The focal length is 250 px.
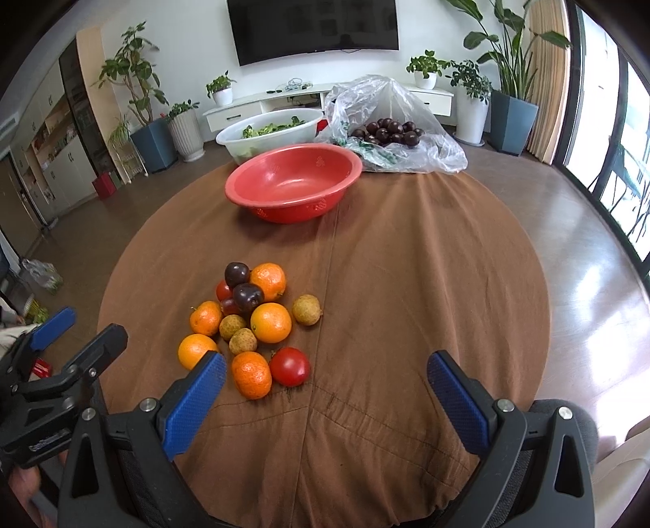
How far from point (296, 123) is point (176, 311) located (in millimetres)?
488

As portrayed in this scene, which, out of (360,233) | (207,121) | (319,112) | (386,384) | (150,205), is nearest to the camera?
(386,384)

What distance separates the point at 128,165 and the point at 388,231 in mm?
3102

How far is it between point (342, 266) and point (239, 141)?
30.5 cm

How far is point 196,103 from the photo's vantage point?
63.48 inches

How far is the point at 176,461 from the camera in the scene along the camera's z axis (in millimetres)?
149

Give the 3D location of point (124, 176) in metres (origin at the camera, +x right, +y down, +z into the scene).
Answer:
(-2.317, -1.221, 1.977)

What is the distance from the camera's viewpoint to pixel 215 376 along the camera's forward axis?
0.316 ft

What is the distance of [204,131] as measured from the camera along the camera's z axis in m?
1.90

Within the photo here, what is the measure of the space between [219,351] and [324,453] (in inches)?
5.26

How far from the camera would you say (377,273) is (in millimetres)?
260

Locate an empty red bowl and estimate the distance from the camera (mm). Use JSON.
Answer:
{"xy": [293, 181], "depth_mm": 396}

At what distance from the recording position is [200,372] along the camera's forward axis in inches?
3.38

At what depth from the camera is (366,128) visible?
43.2cm

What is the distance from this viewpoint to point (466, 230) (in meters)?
0.29

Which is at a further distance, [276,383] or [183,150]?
[183,150]

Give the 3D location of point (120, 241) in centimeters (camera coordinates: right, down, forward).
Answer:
(-142.3, -28.4, 127.5)

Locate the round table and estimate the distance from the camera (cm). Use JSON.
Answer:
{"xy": [426, 264], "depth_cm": 25.2}

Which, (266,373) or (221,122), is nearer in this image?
(266,373)
